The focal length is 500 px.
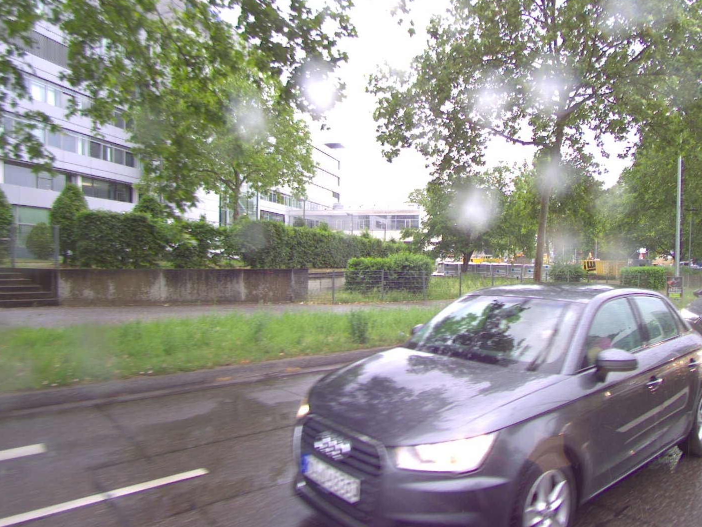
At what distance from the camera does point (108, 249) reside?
16510mm

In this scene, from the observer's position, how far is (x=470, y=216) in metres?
34.3

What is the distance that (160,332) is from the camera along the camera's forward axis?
400 inches

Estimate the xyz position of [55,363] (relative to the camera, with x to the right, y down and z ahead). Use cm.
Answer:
(-388, 126, 687)

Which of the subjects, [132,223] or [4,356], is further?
[132,223]

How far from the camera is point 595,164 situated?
56.7 ft

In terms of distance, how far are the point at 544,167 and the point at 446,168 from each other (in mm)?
4645

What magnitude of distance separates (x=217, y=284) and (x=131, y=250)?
2962 mm

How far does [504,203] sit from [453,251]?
6.03 m

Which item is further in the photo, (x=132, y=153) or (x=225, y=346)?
(x=132, y=153)

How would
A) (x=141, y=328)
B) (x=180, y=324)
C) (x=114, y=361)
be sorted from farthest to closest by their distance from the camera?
(x=180, y=324), (x=141, y=328), (x=114, y=361)

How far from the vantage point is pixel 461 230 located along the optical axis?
35.0 m

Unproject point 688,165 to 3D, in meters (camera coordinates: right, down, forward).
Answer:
(17.27, -4.79, 24.11)

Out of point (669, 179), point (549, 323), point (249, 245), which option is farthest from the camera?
point (669, 179)

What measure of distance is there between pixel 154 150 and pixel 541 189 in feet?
46.7

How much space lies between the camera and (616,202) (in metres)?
28.9

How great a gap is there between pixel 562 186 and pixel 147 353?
551 inches

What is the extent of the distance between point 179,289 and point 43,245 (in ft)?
13.4

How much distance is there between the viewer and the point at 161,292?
17.3 m

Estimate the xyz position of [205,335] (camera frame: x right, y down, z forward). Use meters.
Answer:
(-2.66, 1.27, 9.37)

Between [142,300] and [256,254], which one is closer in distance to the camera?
[142,300]

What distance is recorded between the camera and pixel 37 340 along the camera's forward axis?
30.2ft

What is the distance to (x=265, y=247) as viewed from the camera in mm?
19894
